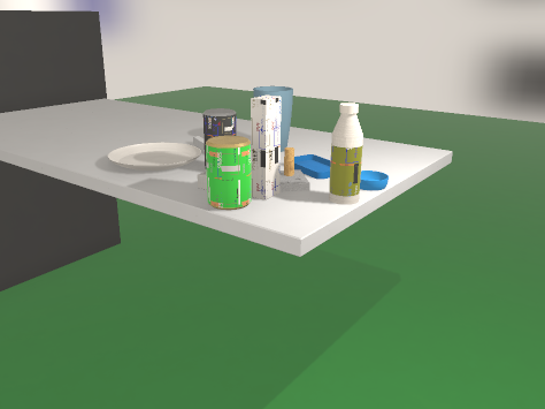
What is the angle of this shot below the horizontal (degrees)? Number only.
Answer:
20
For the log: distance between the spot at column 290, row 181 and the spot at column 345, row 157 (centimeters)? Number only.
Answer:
13.8
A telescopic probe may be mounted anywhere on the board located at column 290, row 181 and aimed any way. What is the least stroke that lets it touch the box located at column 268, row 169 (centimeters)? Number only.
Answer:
0.7
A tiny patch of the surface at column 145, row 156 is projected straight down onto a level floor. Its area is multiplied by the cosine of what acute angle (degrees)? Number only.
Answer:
2
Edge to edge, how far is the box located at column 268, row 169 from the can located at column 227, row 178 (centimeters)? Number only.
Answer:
1.2
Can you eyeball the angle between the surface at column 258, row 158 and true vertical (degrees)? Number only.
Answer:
0
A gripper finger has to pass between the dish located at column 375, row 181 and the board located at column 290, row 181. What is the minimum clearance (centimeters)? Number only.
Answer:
8.5
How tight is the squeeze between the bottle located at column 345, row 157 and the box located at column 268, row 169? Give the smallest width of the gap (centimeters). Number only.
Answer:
8.9
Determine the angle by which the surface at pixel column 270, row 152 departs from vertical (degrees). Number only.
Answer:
0
